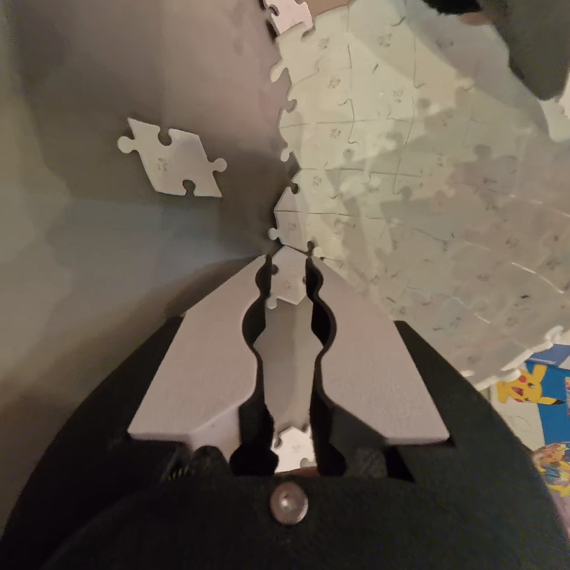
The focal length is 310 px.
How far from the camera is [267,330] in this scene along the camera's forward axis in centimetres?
15.6

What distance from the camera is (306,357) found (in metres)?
0.170

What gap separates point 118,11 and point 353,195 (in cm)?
12.6

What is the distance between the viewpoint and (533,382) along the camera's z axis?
246mm

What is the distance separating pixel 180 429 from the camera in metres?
0.064

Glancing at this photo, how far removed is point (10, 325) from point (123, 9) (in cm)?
12.4

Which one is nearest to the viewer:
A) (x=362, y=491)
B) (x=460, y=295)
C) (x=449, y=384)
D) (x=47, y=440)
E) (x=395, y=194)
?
(x=362, y=491)

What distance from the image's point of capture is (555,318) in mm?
100

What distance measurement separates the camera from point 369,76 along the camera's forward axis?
13.2cm

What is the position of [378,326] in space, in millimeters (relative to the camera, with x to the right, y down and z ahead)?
(28, 13, 92)

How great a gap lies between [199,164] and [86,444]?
11.3 cm

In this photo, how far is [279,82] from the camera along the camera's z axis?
0.159m

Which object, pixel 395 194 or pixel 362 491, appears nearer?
pixel 362 491

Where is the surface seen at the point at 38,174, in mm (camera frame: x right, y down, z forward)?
(-85, -38, 108)

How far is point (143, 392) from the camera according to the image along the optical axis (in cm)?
7.2

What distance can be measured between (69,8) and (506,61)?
0.514 ft

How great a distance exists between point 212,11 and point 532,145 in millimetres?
147

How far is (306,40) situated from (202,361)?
0.111m

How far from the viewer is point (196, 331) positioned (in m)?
0.089

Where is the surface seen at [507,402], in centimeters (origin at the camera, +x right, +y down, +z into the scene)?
(19.3, 10.2, 26.5)

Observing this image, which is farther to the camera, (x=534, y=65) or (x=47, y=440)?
(x=47, y=440)

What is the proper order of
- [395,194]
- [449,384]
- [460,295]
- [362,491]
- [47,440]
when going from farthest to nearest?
1. [395,194]
2. [460,295]
3. [47,440]
4. [449,384]
5. [362,491]

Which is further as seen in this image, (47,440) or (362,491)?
(47,440)
